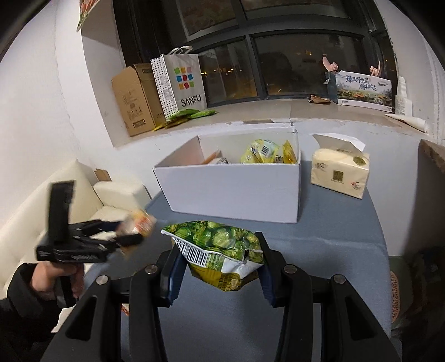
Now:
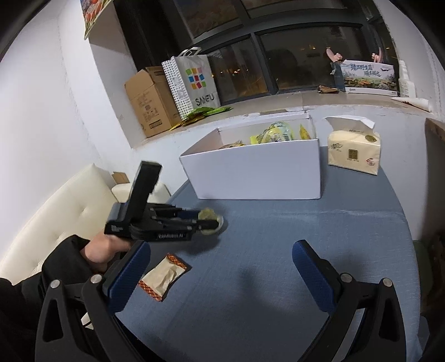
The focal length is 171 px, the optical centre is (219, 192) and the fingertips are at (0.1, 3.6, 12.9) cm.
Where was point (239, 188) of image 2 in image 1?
[212, 206]
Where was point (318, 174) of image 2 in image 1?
[296, 199]
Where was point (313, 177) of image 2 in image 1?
[290, 202]
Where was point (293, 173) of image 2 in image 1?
[269, 196]
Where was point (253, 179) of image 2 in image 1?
[227, 199]
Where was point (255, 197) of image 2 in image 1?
[229, 215]
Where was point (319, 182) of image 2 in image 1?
[297, 206]
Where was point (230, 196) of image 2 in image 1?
[205, 212]
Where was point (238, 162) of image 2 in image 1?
[214, 180]
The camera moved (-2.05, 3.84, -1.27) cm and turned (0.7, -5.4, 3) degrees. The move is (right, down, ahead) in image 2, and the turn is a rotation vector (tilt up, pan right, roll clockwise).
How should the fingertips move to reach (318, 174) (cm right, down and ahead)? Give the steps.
Same point in image 1: (296, 199)
Lens distortion: too large to triangulate
Depth ~ 25.6 cm
Right of the camera ~ 17.0 cm
Down from the camera ~ -3.1 cm
Offset = (right, down, depth) - fingertips = (17.0, -3.1, 25.6) - (0.1, 3.6, 12.9) = (16.9, -6.7, 12.7) cm
Would closing now pinch that exact spot? no
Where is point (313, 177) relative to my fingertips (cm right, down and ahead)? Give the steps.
Same point in image 1: (290, 202)
Lens distortion: too large to triangulate
Depth ~ 26.3 cm
Right of the camera ~ 16.2 cm
Down from the camera ~ -2.6 cm
Offset = (right, down, depth) - fingertips = (16.2, -2.6, 26.3) - (0.1, 3.6, 12.9) = (16.1, -6.2, 13.4) cm
Would closing now pinch that exact spot? no
